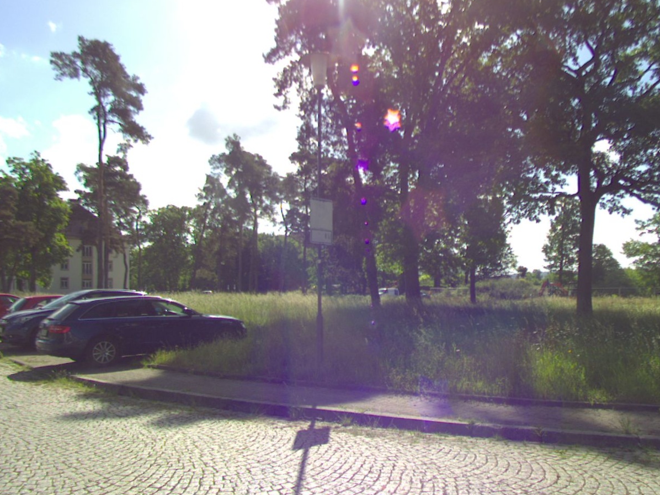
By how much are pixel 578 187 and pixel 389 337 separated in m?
15.2

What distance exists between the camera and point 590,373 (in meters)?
7.58

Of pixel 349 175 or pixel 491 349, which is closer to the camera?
pixel 491 349

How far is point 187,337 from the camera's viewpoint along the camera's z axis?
41.4 ft

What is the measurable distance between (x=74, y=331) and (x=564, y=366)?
30.4ft

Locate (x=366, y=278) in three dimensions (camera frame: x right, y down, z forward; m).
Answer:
(2.54, 2.08, 37.59)

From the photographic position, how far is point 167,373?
1036 centimetres

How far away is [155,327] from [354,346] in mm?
5152

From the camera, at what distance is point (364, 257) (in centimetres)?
3330

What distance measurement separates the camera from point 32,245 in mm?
65474

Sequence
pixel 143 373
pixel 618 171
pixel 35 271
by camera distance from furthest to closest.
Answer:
pixel 35 271 > pixel 618 171 > pixel 143 373

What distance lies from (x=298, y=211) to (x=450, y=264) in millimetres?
38980

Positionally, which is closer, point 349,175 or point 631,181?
point 631,181

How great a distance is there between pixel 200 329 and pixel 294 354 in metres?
3.92

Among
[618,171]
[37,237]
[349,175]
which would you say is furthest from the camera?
[37,237]

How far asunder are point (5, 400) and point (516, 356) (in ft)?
24.6

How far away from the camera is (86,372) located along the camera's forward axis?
37.0ft

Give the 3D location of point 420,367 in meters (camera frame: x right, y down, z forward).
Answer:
(1.41, 1.80, 8.38)

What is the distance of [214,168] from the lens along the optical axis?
6970 cm

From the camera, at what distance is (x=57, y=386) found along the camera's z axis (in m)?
9.63

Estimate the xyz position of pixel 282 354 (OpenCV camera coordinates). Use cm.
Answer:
(-84, 188, 996)

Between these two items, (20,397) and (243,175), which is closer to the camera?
(20,397)

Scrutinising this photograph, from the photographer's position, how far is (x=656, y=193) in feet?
68.2
